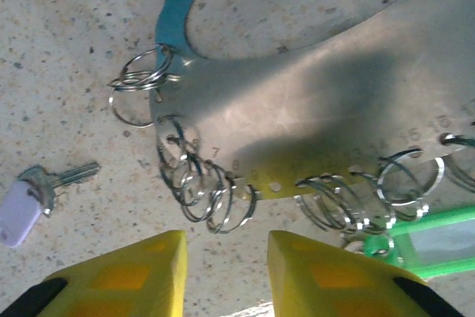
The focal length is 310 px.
The key at <70, 174> is positioned to the gripper's left.
To face the numbered grey plate at <308, 118> head-on, the hand should translate 31 millimetres right and 25 millimetres up.
The forward offset of the key at <70, 174> from the gripper's fingertips along the gripper's pointing direction is 59 millimetres.
The TCP must translate sideways to align with the lilac tag at <16, 214>, by 113 millimetres left.
Ignoring sideways offset, the numbered grey plate at <308, 118> is ahead of the fingertips along the gripper's axis by 38 millimetres.
